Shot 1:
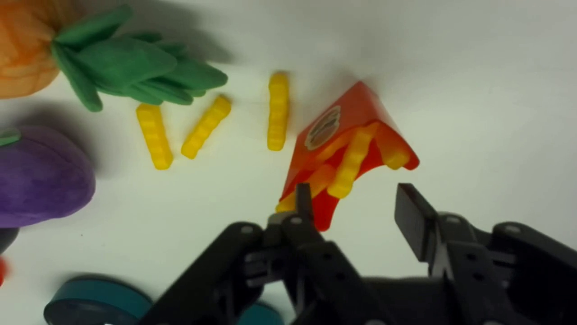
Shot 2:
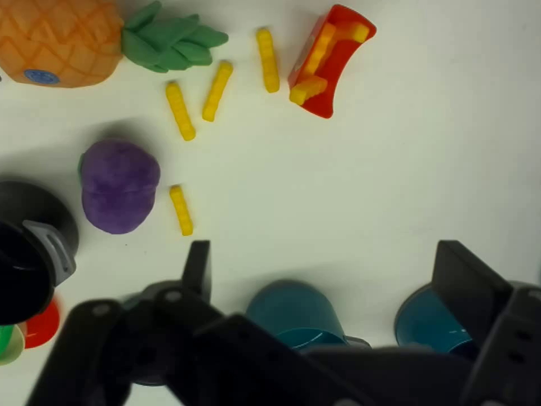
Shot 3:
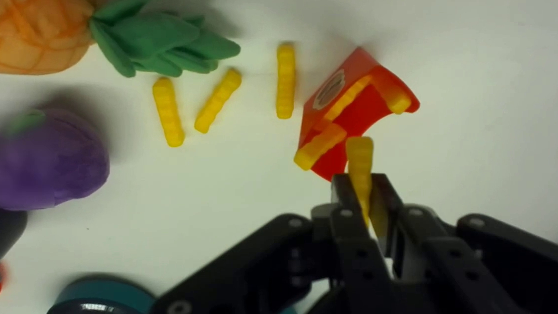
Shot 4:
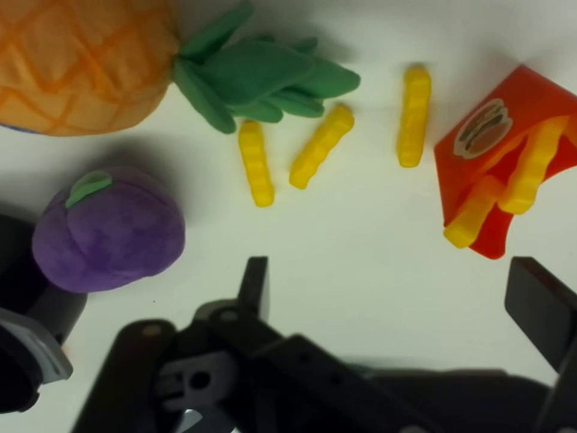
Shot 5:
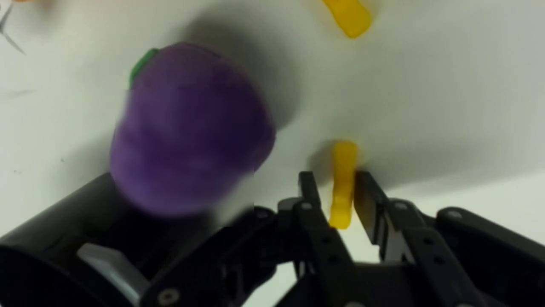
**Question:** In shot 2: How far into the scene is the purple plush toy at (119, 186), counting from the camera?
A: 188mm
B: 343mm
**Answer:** B

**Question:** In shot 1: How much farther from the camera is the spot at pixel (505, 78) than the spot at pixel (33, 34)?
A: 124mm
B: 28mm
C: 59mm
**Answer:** C

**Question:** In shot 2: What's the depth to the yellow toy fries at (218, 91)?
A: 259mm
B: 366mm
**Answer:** B

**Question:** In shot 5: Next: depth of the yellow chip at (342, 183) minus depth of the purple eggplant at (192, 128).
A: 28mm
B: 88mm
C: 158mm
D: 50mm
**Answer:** D

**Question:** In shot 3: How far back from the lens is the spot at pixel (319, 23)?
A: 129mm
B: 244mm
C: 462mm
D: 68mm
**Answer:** B

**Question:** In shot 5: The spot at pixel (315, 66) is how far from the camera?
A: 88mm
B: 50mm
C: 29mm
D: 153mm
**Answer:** D

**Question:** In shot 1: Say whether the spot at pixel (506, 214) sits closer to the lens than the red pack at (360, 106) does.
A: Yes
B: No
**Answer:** B

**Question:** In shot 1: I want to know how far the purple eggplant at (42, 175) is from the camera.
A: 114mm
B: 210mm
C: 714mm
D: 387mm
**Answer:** B

